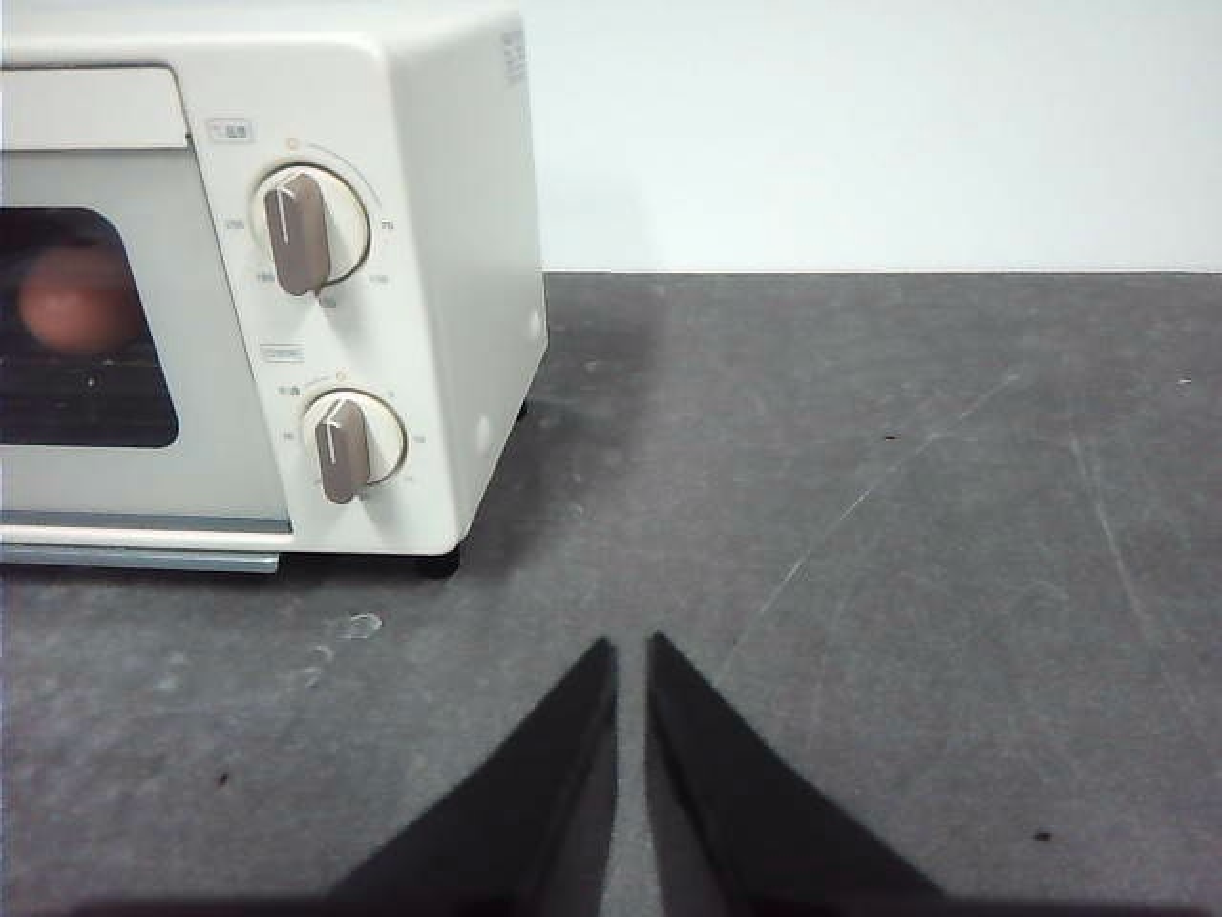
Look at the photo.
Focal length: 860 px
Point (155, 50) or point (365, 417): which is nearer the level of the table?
Point (365, 417).
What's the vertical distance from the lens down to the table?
About 22.0 centimeters.
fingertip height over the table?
About 13.4 centimeters.
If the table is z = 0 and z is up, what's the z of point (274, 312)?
About 12.4 centimeters.
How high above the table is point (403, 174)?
About 16.8 centimeters.
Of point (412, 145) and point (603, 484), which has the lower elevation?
Point (603, 484).
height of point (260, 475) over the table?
About 5.9 centimeters.
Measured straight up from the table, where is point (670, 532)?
About 0.0 centimeters.
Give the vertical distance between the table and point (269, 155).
About 17.3 centimeters.
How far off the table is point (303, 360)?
About 10.7 centimeters.
